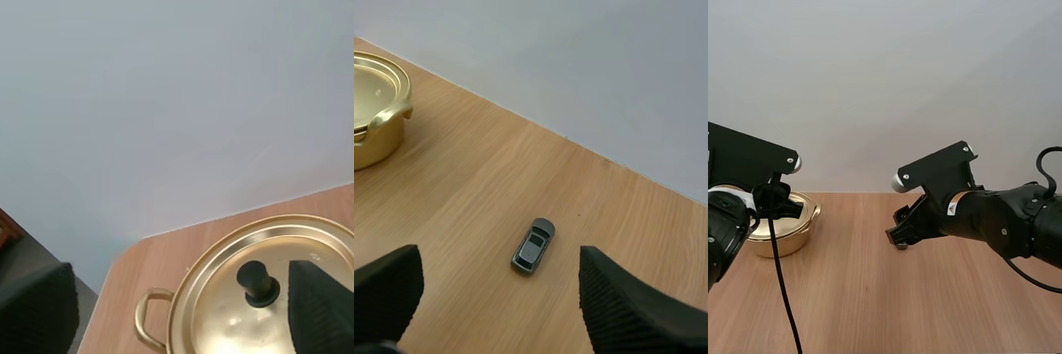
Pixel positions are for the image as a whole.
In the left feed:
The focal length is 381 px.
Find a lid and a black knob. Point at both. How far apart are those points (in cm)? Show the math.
Lid: at (225, 329), depth: about 28.0 cm
Black knob: at (258, 281), depth: about 26.7 cm
Difference in the image plane: about 4.6 cm
Depth difference = 28.0 - 26.7 = 1.3 cm
Straight-line distance = sqrt(difference in the image plane^2 + depth difference^2) = sqrt(4.6^2 + 1.3^2) = 4.8 cm
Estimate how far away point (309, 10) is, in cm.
33.1
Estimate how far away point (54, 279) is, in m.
0.106
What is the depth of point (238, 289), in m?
0.301
